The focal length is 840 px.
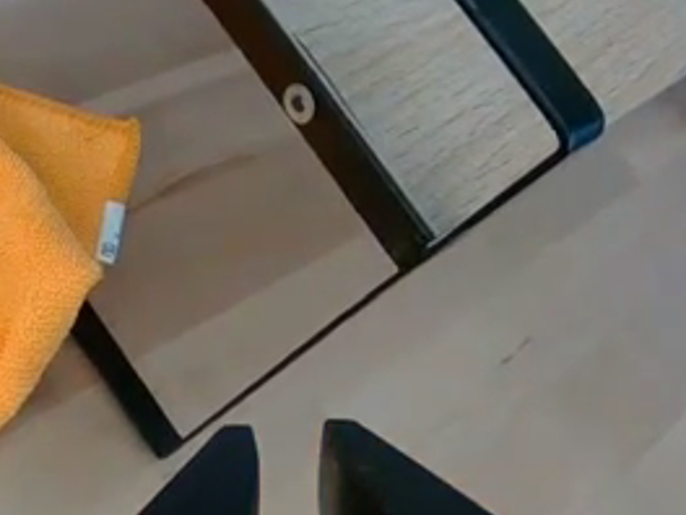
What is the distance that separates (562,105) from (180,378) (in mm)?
182

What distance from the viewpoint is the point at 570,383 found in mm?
371

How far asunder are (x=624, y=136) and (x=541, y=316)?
0.139 metres

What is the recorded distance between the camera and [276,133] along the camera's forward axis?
0.346 metres

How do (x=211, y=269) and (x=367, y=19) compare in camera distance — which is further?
(x=211, y=269)

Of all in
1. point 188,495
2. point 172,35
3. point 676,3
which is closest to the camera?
point 188,495

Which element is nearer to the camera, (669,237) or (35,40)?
(35,40)

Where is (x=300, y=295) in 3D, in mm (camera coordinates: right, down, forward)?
(-17, 14, 318)

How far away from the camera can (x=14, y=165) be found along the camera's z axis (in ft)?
0.810

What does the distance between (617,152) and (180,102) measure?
23.9cm

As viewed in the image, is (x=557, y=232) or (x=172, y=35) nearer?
(x=172, y=35)

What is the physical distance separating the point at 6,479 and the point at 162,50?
0.594 feet

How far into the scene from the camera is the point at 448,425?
1.074 feet

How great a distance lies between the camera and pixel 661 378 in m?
0.402

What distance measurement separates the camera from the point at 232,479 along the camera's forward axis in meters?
0.083

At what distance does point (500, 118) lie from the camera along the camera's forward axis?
13.5 cm

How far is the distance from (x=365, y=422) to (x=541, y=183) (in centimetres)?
16.7

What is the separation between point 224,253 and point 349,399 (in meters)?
0.070

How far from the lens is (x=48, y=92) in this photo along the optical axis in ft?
0.973

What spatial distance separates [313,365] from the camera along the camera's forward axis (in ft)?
1.009

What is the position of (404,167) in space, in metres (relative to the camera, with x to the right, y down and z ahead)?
(0.010, -0.016, 0.156)

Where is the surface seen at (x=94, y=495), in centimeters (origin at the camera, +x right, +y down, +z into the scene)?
(-7.6, 7.3, 24.4)

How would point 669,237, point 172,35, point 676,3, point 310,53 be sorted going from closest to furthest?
point 310,53 < point 676,3 < point 172,35 < point 669,237
